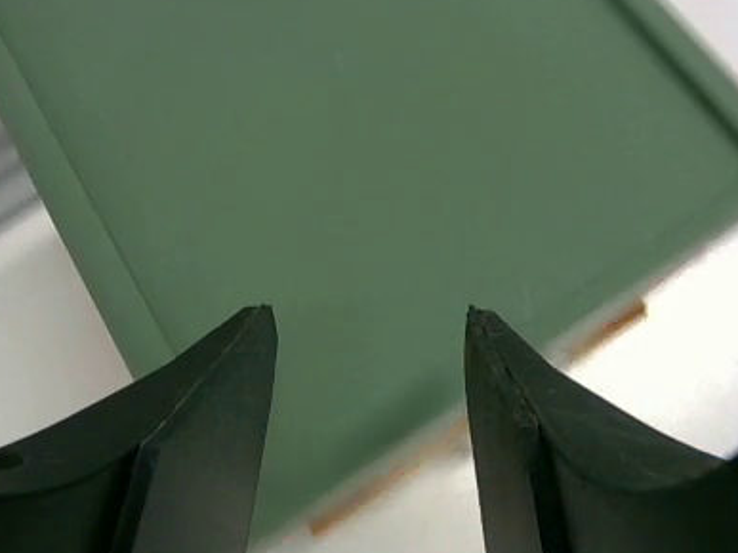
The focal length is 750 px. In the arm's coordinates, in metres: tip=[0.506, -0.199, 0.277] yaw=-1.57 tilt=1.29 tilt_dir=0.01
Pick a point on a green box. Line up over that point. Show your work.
Green box: pixel (327, 73)
Going straight down, the gripper lands at: (376, 372)
Offset right in the image ≈ -0.013 m
Offset up in the image ≈ 0.086 m
Image right, in the arm's axes = (cos(yaw), sin(yaw)) = (cos(-1.57), sin(-1.57)) = (0.001, -1.000)
Image up, in the arm's axes = (-sin(yaw), cos(yaw)) = (1.000, 0.001)
Move = offset right · image right + offset up · image up = -0.013 · (0.001, -1.000) + 0.086 · (1.000, 0.001) = (0.086, 0.013) m
New position = tip + move = (0.506, -0.199) + (0.086, 0.013) = (0.592, -0.186) m
Length of the move = √(0.086² + 0.013²) = 0.087 m
Lined up before moving (within 0.02 m)? 0.087 ≥ 0.02, so no
